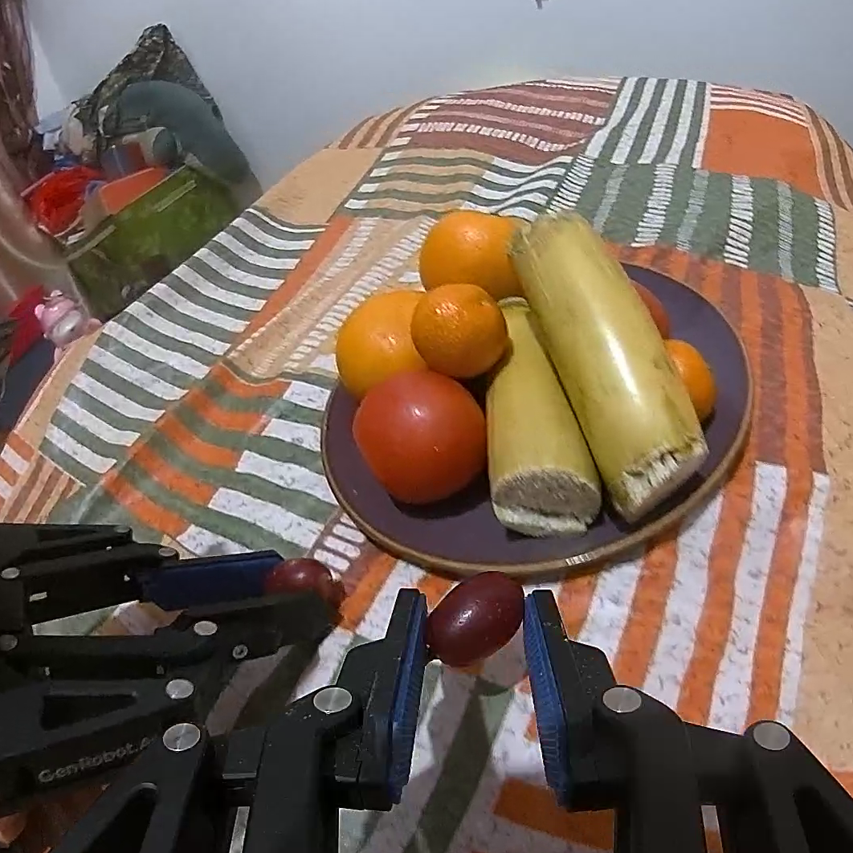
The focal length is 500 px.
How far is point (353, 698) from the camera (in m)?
0.077
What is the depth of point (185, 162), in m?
1.092
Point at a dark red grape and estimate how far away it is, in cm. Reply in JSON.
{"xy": [304, 575], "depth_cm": 16.2}
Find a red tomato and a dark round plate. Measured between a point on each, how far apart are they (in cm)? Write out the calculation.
Red tomato: pixel (421, 437), depth ≈ 16.8 cm
Dark round plate: pixel (726, 340), depth ≈ 18.5 cm
Offset across the image ≈ 13.4 cm
Depth offset = 18.5 − 16.8 = 1.7 cm
Straight-line distance = √(offset across the image² + depth offset²) = √(13.4² + 1.7²) = 13.5 cm
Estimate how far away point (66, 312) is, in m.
0.661
